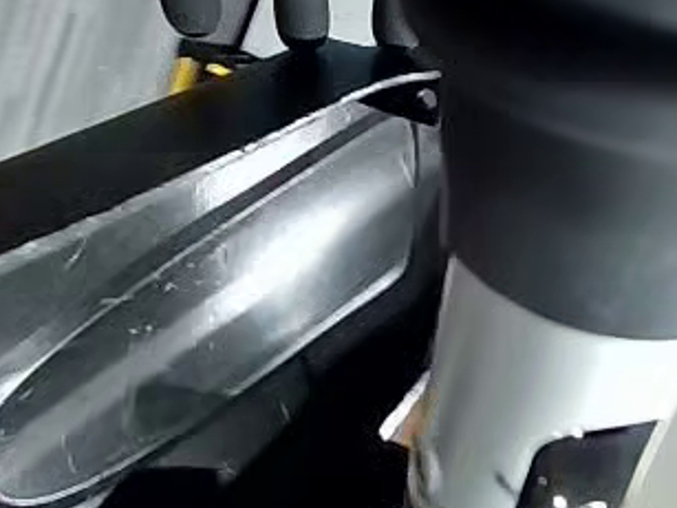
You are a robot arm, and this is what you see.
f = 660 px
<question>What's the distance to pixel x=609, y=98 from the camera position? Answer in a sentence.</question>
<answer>In camera coordinates, pixel x=609, y=98 has a depth of 2.4 inches.</answer>
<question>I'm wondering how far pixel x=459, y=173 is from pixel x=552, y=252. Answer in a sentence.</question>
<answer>Going straight from pixel x=552, y=252 to pixel x=459, y=173 covers 0.6 inches.</answer>
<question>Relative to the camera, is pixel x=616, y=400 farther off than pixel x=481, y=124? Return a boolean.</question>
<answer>true</answer>
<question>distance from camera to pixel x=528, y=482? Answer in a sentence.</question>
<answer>Relative to the camera, pixel x=528, y=482 sits at a depth of 5.2 inches.</answer>
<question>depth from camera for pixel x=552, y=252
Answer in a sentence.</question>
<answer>The range from the camera to pixel x=552, y=252 is 3.0 inches.</answer>
